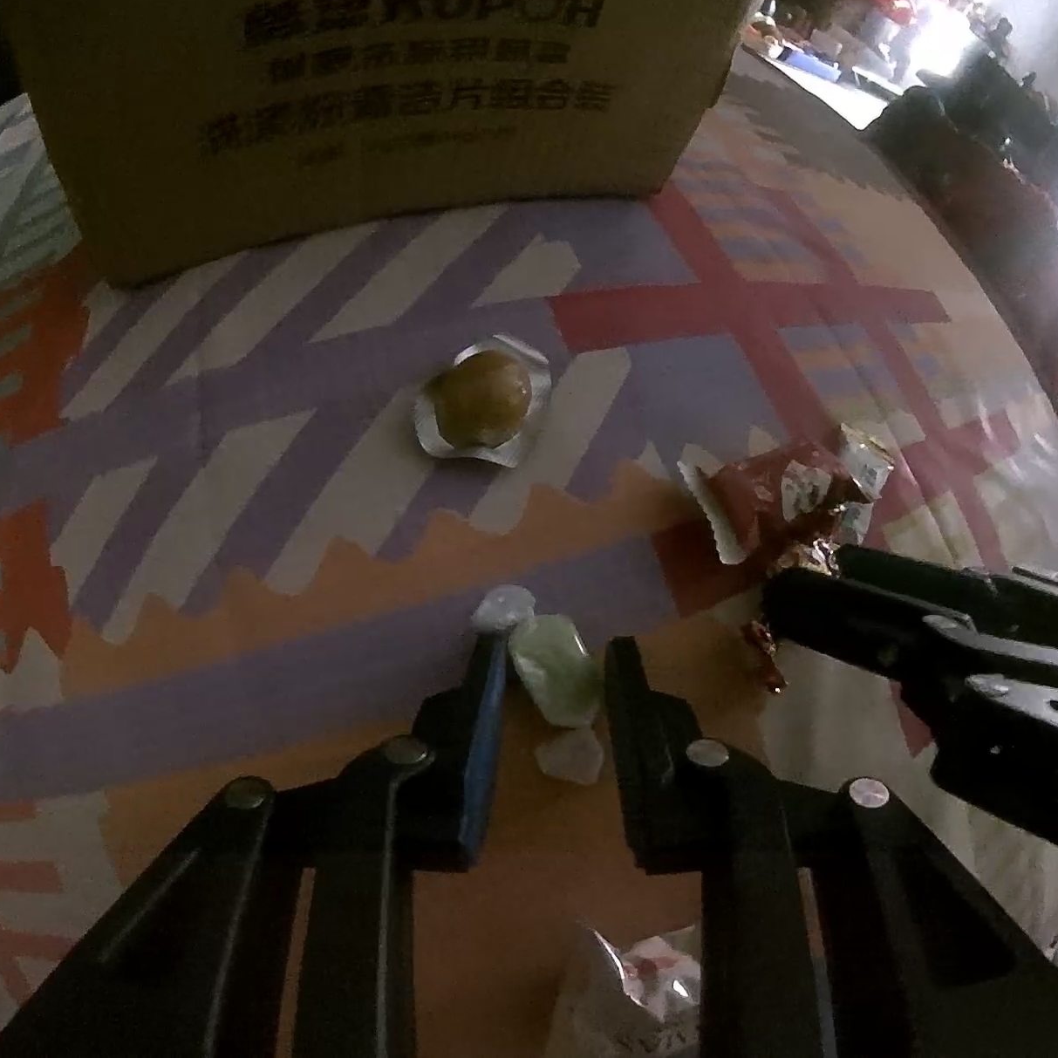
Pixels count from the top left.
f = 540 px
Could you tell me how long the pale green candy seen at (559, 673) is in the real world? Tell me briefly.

Probably 2.9cm.

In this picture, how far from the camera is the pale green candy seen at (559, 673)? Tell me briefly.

It's roughly 11.7cm from the lens.

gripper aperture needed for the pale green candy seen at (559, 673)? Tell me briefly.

roughly 1.6cm

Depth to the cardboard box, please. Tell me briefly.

Looks like 11.8cm.

